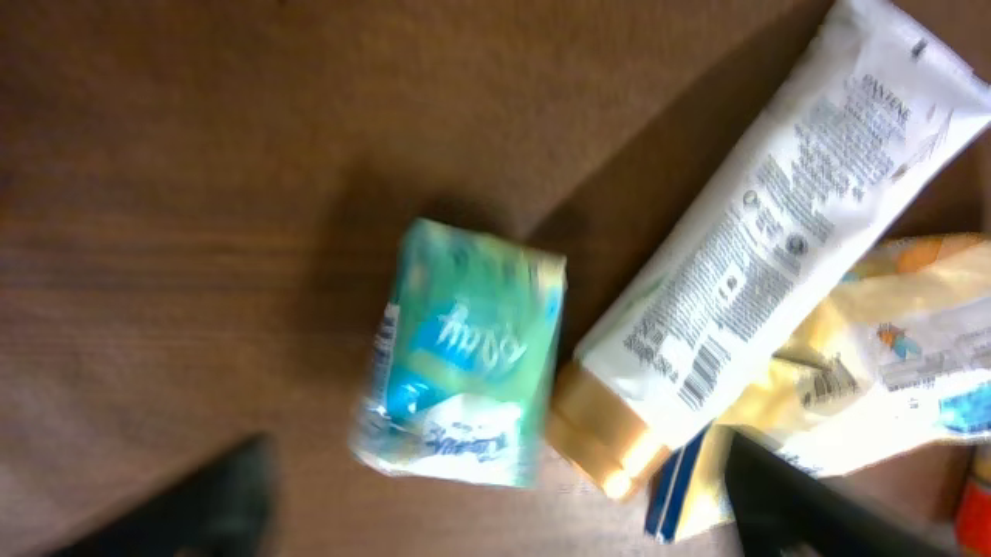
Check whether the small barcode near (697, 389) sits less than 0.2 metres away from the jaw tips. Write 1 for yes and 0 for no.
1
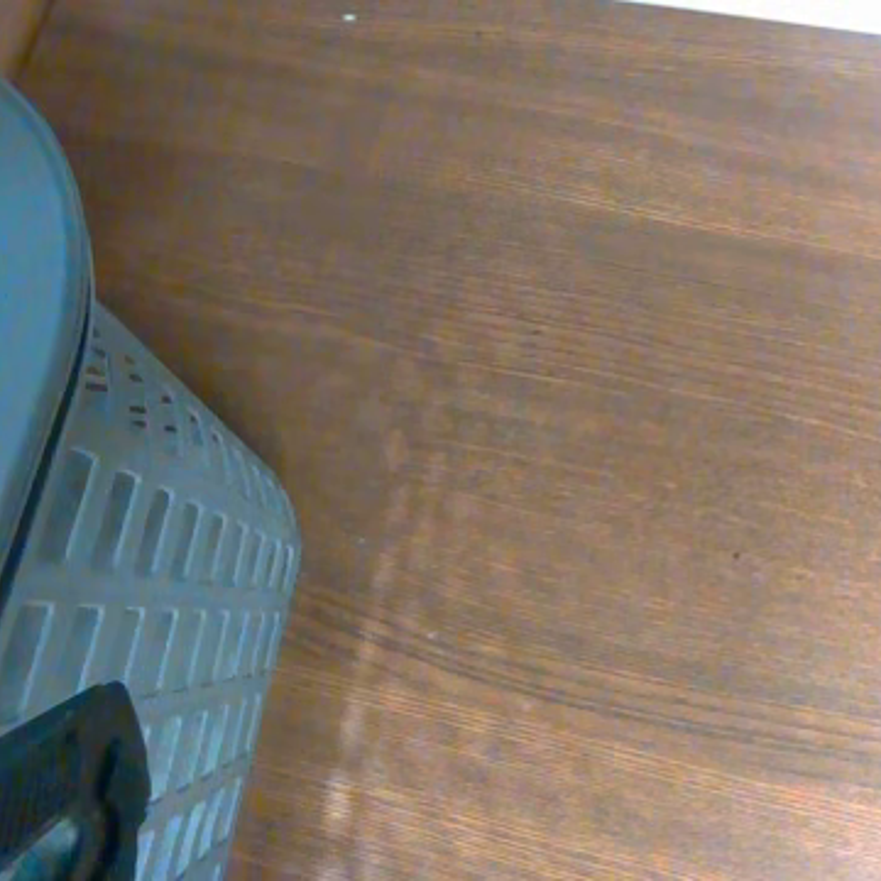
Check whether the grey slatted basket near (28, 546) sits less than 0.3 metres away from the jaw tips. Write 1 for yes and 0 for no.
1
